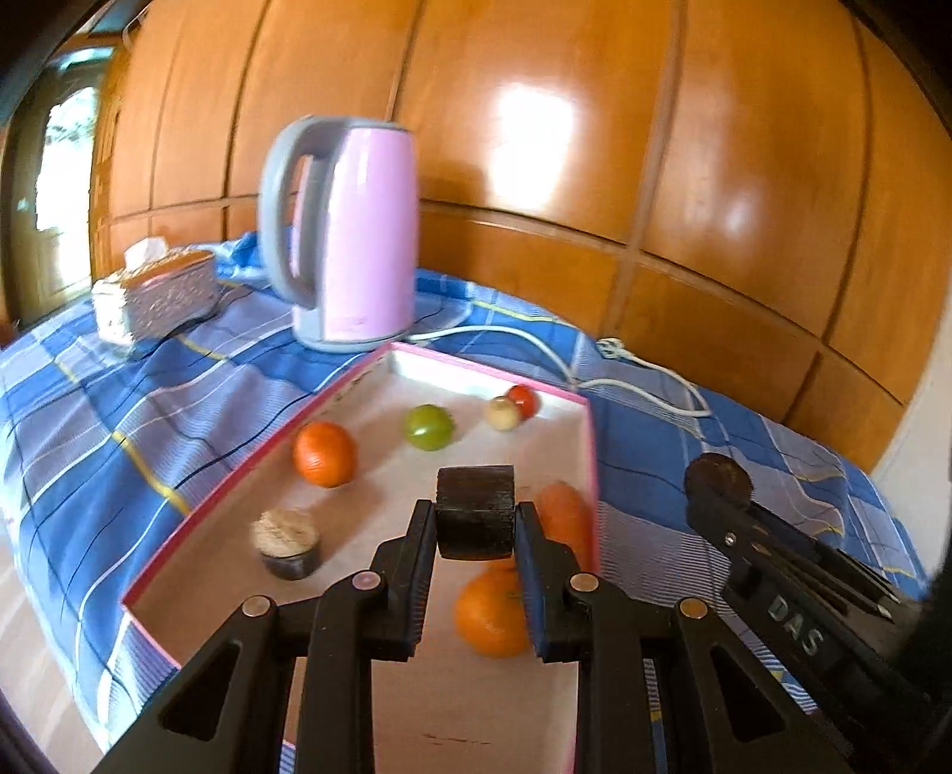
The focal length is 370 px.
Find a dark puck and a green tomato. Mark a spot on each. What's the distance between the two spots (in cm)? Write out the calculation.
Dark puck: at (475, 512), depth ≈ 11.4 cm
Green tomato: at (429, 426), depth ≈ 23.7 cm
Gap in the image plane ≈ 3.7 cm
Depth gap = 23.7 - 11.4 = 12.3 cm
Total distance = sqrt(gap in the image plane^2 + depth gap^2) = sqrt(3.7^2 + 12.3^2) = 12.8 cm
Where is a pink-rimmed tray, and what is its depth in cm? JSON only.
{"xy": [586, 417], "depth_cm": 28.0}
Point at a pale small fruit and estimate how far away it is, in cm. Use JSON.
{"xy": [501, 412], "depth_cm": 28.0}
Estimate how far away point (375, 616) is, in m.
0.068
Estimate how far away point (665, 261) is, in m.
0.430
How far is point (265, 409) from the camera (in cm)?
25.7
